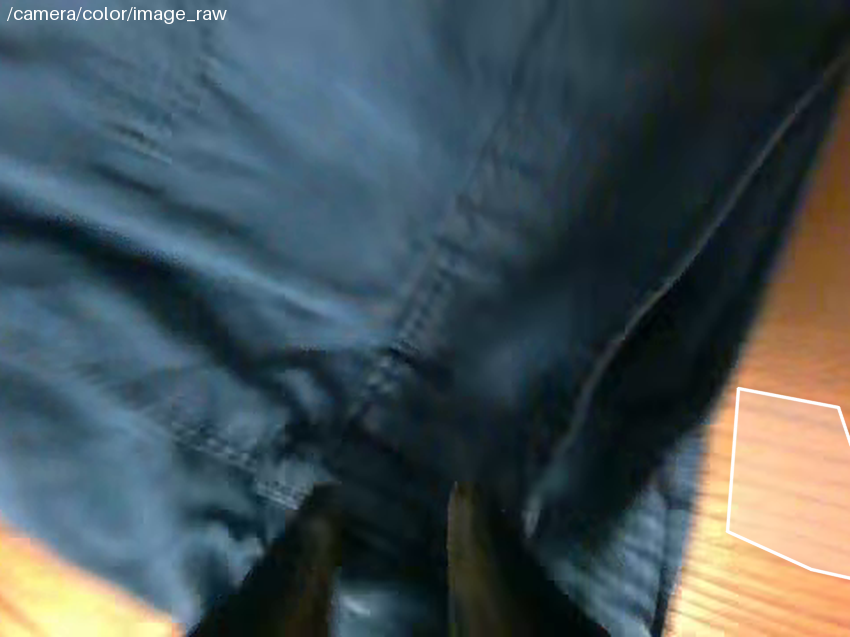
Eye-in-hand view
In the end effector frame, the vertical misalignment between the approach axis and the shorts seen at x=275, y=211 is 1.4 inches up.
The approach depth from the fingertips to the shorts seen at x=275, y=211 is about 2.7 inches.
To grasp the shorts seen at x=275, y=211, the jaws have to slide left.
